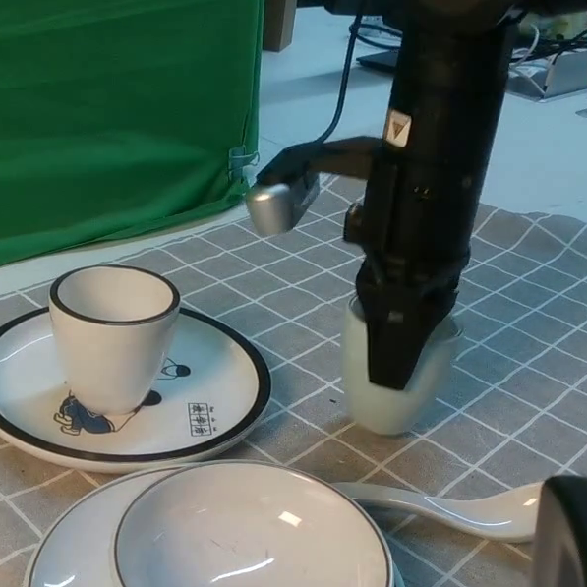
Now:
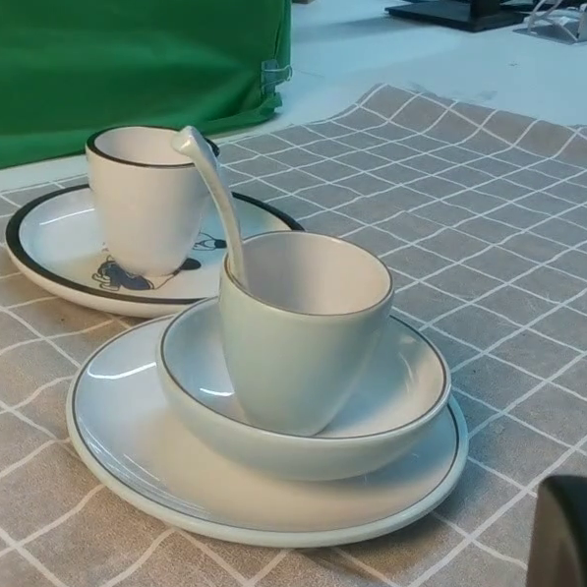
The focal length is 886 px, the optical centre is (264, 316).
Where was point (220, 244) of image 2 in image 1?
[182, 371]
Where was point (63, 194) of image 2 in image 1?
[25, 320]
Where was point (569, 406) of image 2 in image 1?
[512, 566]
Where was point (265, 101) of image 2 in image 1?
[232, 188]
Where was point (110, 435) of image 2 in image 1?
out of view
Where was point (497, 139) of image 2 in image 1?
hidden
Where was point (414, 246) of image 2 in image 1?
hidden
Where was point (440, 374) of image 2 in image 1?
[383, 569]
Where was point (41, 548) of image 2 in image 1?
out of view
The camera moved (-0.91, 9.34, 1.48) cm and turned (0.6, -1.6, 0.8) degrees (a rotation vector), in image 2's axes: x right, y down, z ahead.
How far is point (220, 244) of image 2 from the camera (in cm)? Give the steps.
Match in image 1: (182, 371)
Lens distortion: small
Without the rotation = (182, 371) rotated by (-0.6, 1.6, -0.8) degrees = (208, 381)
Disparity in y = 381 − 244 = 137 px
Pixels from centre = 381 − 316 = 65 px
Depth = (focal length × move down − pixels from centre × move ahead) / disparity = (886 × 9.34 − 65 × 1.48) / 137 = (8275.24 − 96.2) / 137 = 8179.04 / 137 = 59.7 cm
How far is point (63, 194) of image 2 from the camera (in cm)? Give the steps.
Match in image 1: (25, 320)
Lens distortion: small
Without the rotation = (25, 320) rotated by (-0.6, 1.6, -0.8) degrees = (51, 332)
Disparity in y = 332 − 194 = 138 px
Pixels from centre = 332 − 316 = 16 px
Depth = (focal length × move down − pixels from centre × move ahead) / disparity = (886 × 9.34 − 16 × 1.48) / 138 = (8275.24 − 23.68) / 138 = 8251.56 / 138 = 59.8 cm
